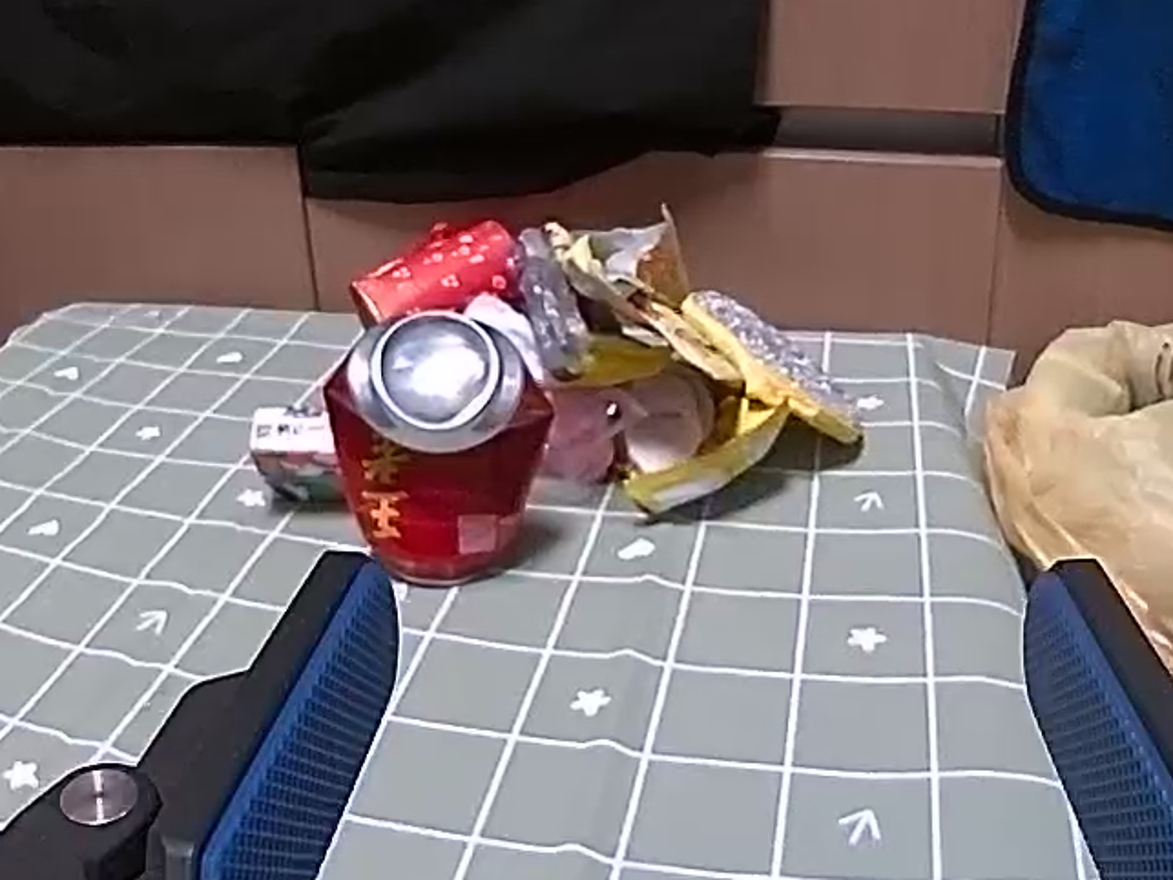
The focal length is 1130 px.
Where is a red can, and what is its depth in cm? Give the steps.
Position in the image: (433, 508)
Edges: (337, 467), (550, 422)
Span in the image = sqrt((550 - 337)^2 + (467 - 422)^2) = 218 px
Actual span ≈ 8.6 cm
Distance = focal length * actual span / span in the image = 1130 * 8.6 / 218 = 44.6 cm
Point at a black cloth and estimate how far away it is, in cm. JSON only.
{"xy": [444, 39], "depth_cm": 63.5}
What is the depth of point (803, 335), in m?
0.674
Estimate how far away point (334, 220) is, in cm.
70.2
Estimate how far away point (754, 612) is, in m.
0.429
